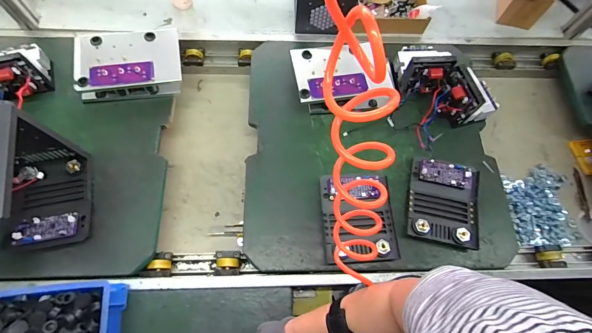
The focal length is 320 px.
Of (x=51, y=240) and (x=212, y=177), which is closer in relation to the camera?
(x=51, y=240)

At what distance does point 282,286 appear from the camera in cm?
65.8

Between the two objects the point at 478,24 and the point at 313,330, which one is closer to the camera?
the point at 313,330

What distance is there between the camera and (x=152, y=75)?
75.1 centimetres

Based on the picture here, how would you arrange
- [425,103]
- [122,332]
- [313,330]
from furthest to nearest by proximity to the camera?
[425,103]
[122,332]
[313,330]

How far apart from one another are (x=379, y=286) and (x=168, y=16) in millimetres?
871

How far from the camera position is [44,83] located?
29.95 inches

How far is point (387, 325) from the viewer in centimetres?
45.5

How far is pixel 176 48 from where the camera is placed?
0.778 meters

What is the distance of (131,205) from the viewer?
0.684 meters

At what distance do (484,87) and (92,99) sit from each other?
954 mm

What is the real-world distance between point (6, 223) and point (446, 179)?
3.038ft

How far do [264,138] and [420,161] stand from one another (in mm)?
365

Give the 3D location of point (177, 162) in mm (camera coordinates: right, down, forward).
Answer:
(-302, -10, 830)

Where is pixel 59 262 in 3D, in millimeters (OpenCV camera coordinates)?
(-465, 188, 638)

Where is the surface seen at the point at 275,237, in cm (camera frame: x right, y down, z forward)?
(-4.4, 15.2, 69.1)

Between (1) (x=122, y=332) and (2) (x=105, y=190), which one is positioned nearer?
(1) (x=122, y=332)

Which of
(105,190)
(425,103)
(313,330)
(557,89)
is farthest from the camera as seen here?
(557,89)

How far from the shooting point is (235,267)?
692 mm

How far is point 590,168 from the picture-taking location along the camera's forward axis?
0.878m

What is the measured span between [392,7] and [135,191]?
33.64 inches

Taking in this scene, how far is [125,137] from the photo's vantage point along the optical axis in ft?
2.420

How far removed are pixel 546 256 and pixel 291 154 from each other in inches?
25.25
